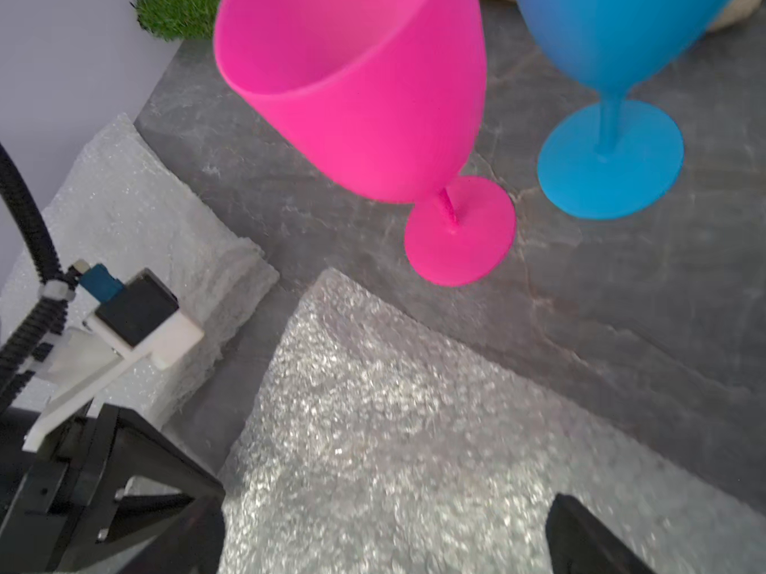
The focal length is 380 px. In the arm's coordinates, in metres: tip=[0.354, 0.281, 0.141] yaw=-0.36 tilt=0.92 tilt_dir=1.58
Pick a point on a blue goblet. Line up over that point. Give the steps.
Blue goblet: pixel (612, 155)
Spot straight below the gripper: (485, 492)
Gap right in the picture ≈ 0.088 m
Gap up in the picture ≈ 0.171 m
Picture right, in the arm's axes = (cos(yaw), sin(yaw)) = (cos(-0.36), sin(-0.36)) = (0.936, -0.352)
Picture up, in the arm's axes = (-sin(yaw), cos(yaw)) = (0.352, 0.936)
Move = gap right · picture right + gap up · picture up = 0.088 · (0.936, -0.352) + 0.171 · (0.352, 0.936) = (0.143, 0.129) m
Target = tip + move = (0.354, 0.281) + (0.143, 0.129) = (0.497, 0.410) m
Length of the move = √(0.143² + 0.129²) = 0.193 m
Lined up to begin with (within 0.02 m)? 0.193 ≥ 0.02, so no
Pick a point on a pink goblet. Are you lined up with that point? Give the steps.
Pink goblet: pixel (364, 91)
Spot straight below the gripper: (485, 492)
Gap right in the picture ≈ 0.005 m (measured in the arm's xy plane; from this camera angle, the point appears left of the landing spot)
Gap up in the picture ≈ 0.103 m
Picture right, in the arm's axes = (cos(yaw), sin(yaw)) = (cos(-0.36), sin(-0.36)) = (0.936, -0.352)
Picture up, in the arm's axes = (-sin(yaw), cos(yaw)) = (0.352, 0.936)
Move = gap right · picture right + gap up · picture up = 0.005 · (0.936, -0.352) + 0.103 · (0.352, 0.936) = (0.041, 0.095) m
Target = tip + move = (0.354, 0.281) + (0.041, 0.095) = (0.395, 0.376) m
Length of the move = √(0.041² + 0.095²) = 0.103 m
Lined up (within 0.02 m)? 0.103 ≥ 0.02, so no
